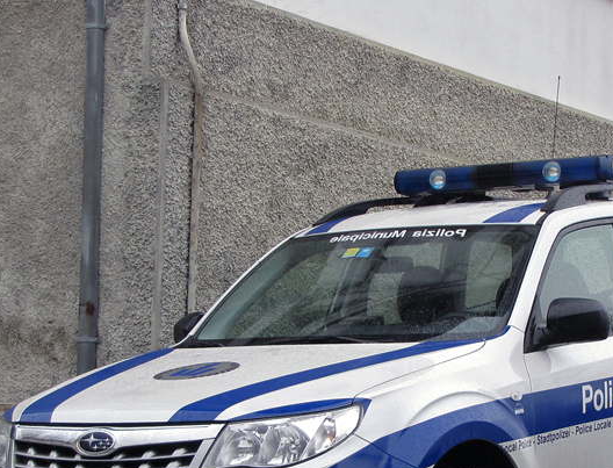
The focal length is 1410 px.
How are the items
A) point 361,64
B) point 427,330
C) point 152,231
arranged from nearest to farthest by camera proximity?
point 427,330 → point 152,231 → point 361,64

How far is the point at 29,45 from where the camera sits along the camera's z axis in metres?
9.41

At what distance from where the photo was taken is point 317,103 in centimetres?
997

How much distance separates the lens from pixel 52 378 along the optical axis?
9047 mm

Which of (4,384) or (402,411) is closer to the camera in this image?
(402,411)

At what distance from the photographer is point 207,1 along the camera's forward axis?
30.1 feet

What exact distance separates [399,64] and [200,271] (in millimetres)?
2644

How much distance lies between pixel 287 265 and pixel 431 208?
0.74 m

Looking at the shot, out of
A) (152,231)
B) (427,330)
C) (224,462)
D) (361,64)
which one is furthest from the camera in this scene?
(361,64)

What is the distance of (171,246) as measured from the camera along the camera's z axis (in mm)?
8792

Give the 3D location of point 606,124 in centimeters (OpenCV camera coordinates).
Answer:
(276, -101, 1297)

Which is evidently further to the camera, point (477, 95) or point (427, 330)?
point (477, 95)

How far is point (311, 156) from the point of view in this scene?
9.84 m

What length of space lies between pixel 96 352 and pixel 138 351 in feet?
0.93

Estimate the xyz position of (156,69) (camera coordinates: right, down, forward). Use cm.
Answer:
(-93, -102, 890)

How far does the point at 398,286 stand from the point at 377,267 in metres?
0.20

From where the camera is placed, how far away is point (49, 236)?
30.1 ft

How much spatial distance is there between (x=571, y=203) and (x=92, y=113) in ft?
12.1

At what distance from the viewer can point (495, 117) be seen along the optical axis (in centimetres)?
1160

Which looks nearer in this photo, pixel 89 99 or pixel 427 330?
pixel 427 330

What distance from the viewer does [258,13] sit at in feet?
31.2

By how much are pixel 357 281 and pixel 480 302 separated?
0.62 metres

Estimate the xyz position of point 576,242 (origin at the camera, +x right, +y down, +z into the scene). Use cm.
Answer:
(120, 3, 623)
